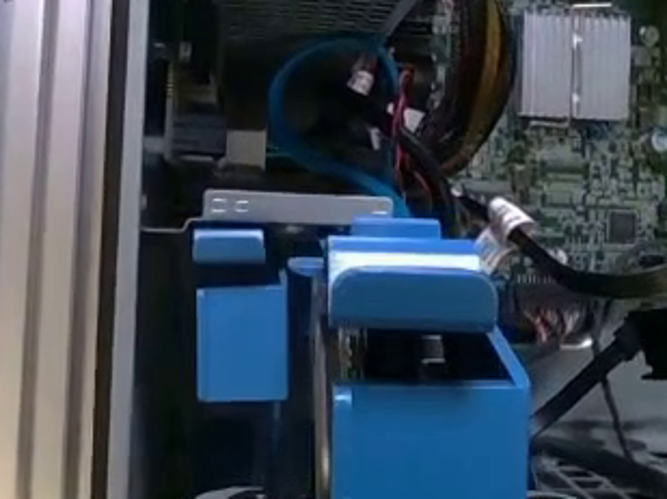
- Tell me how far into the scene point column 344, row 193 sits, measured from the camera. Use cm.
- 25.2 cm
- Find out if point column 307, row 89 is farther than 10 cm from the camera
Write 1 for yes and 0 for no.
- 1
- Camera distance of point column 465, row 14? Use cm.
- 26.2 cm
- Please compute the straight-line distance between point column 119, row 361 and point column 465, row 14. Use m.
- 0.152 m
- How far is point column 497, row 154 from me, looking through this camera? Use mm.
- 339 mm
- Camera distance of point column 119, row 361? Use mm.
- 181 mm
